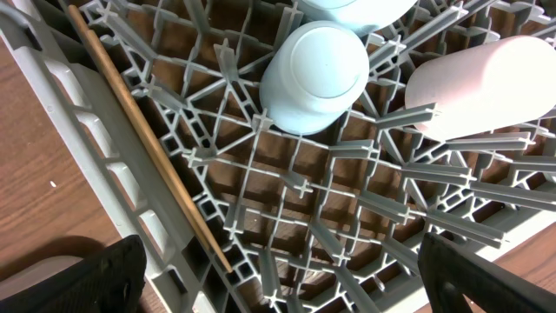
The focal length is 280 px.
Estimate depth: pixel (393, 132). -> 0.286 metres
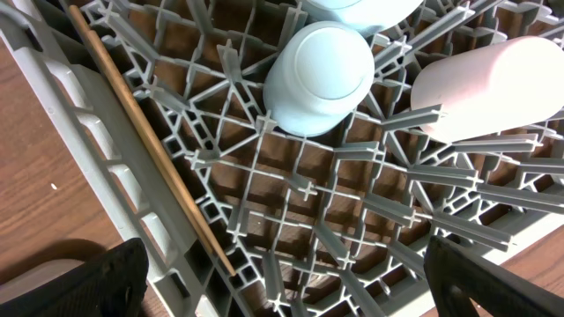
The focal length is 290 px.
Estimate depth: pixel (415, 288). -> 0.278 metres
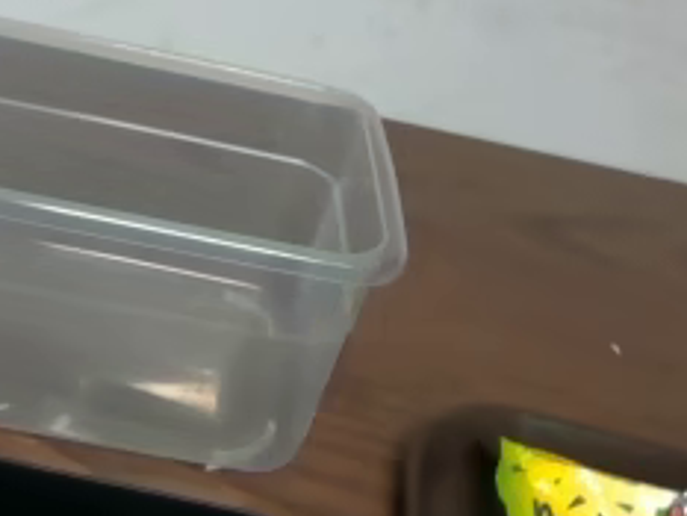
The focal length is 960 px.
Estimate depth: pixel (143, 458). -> 0.322 metres
